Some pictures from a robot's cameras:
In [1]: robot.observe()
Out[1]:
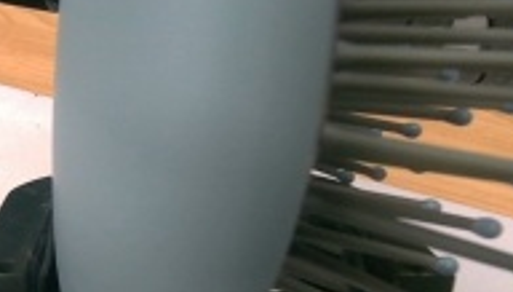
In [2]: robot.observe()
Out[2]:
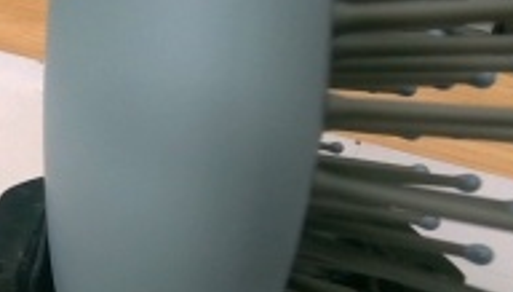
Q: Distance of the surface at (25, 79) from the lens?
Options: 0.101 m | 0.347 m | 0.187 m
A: 0.347 m
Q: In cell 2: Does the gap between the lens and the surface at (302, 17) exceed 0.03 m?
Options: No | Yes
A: Yes
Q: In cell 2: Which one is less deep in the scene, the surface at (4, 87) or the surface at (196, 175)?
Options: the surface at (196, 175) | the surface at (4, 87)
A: the surface at (196, 175)
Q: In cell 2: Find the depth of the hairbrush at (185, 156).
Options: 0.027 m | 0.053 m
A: 0.053 m
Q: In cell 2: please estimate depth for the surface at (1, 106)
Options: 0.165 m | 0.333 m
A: 0.333 m
